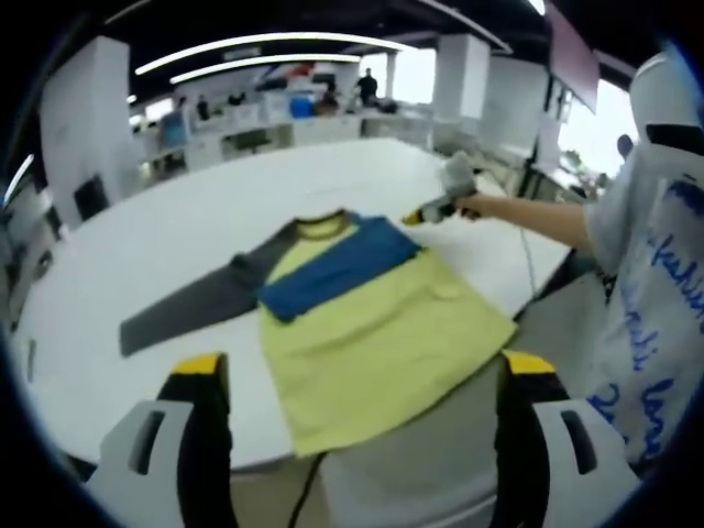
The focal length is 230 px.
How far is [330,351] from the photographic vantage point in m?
0.29

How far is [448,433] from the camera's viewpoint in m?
0.21

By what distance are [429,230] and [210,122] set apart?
584.9 centimetres

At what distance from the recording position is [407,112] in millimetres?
2612

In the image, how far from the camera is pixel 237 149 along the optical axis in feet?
8.86

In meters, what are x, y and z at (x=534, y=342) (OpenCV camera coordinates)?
(0.292, 0.143, 0.295)

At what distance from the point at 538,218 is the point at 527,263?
0.21 metres

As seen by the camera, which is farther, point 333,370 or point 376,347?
point 376,347

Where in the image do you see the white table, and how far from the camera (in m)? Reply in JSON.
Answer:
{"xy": [166, 220], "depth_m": 0.540}

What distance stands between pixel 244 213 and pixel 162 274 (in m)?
0.28

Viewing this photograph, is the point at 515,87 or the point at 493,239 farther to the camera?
the point at 515,87

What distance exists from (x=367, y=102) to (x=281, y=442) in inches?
160.29

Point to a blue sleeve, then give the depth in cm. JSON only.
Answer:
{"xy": [331, 270], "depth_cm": 41.3}

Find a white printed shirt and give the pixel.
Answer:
(648, 309)

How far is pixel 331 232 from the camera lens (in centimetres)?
50.1

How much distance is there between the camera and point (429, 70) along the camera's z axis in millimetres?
3582

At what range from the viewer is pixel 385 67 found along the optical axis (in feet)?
14.05

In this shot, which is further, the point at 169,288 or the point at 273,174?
the point at 273,174

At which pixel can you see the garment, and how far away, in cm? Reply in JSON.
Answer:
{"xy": [378, 331], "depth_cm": 32.5}

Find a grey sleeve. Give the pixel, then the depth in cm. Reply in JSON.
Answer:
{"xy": [180, 305], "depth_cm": 32.3}

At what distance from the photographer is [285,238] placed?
472 millimetres

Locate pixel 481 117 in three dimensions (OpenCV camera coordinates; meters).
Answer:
(2.469, -2.872, 3.692)
